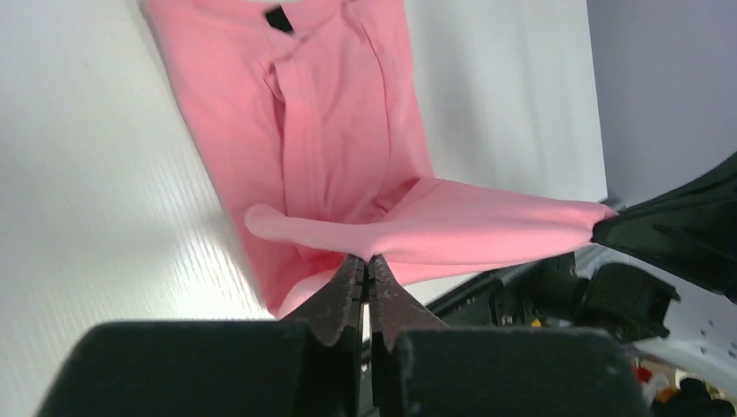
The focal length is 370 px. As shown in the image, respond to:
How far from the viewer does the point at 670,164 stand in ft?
2.048

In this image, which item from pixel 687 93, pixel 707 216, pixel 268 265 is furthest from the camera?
pixel 687 93

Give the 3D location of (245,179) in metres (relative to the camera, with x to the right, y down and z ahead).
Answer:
(-0.098, -0.026, 0.294)

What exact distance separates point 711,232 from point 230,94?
33.9cm

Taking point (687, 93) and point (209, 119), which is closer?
point (209, 119)

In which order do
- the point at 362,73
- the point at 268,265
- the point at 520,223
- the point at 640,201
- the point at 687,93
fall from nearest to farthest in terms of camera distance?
the point at 520,223, the point at 268,265, the point at 362,73, the point at 687,93, the point at 640,201

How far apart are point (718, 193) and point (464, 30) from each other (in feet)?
1.018

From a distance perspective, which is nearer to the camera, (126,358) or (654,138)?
(126,358)

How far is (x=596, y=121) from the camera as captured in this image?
62.6 centimetres

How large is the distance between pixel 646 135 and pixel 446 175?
45.3cm

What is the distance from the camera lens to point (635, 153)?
656 millimetres

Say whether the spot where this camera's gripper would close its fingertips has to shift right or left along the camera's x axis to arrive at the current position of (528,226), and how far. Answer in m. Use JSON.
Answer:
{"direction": "right", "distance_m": 0.087}

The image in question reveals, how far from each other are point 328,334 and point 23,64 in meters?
0.273

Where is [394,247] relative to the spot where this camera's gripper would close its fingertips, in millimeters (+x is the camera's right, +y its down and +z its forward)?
(12, -5, 1)

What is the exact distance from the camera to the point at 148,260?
258 millimetres

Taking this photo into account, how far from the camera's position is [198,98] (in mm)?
274

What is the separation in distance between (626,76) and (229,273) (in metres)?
0.699

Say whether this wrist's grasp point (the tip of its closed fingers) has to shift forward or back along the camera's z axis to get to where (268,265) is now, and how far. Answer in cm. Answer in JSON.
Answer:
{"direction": "forward", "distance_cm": 15.0}

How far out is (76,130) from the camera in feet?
0.772

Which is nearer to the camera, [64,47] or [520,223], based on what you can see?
[520,223]

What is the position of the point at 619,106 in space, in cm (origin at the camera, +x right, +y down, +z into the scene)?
(43.6, -18.6, 64.8)

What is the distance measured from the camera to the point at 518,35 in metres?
0.495

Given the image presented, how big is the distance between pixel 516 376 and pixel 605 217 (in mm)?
260

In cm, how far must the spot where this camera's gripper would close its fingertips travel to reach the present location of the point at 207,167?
18.4

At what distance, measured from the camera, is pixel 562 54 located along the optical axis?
560 mm

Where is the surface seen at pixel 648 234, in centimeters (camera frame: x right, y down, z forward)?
(18.0, 1.5, 23.9)

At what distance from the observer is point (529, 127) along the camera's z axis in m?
0.512
